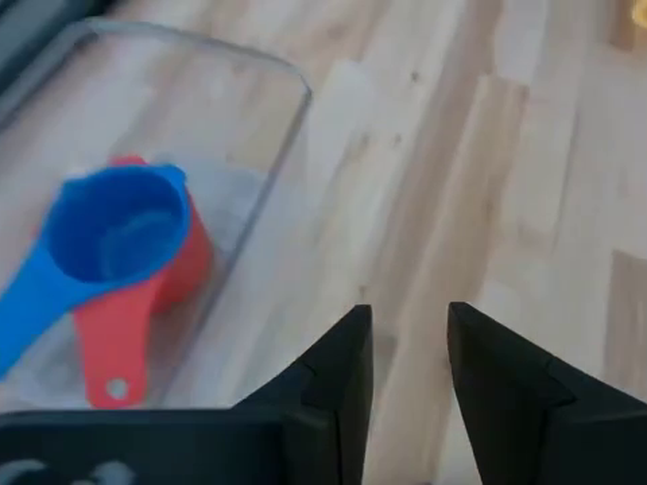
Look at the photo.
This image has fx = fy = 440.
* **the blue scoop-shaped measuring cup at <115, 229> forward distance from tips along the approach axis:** 17.4 cm
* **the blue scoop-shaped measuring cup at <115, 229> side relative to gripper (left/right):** Left
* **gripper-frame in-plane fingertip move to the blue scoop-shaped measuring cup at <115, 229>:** Left by 17.8 cm, down by 3.1 cm
